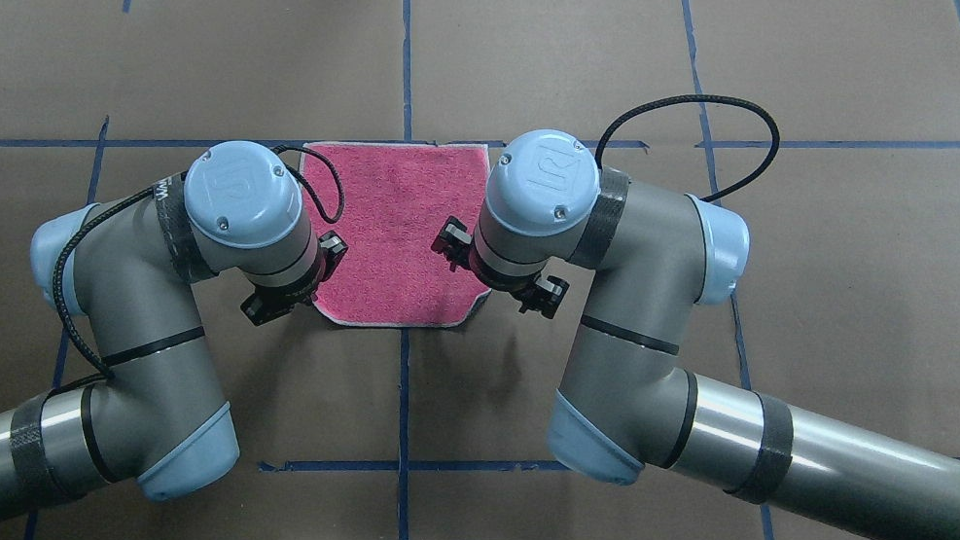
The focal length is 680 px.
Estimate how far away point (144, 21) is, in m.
0.96
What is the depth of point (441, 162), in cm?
88.6
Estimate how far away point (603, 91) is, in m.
0.93
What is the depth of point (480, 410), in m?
0.78
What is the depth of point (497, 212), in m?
0.51
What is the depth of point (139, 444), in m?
0.48
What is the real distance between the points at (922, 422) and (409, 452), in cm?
58.7
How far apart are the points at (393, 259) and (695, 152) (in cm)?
42.3
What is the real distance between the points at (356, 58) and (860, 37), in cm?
71.4
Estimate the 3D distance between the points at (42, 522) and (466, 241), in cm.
54.8
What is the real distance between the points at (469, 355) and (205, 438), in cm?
37.4
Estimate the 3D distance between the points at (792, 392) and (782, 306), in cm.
10.2
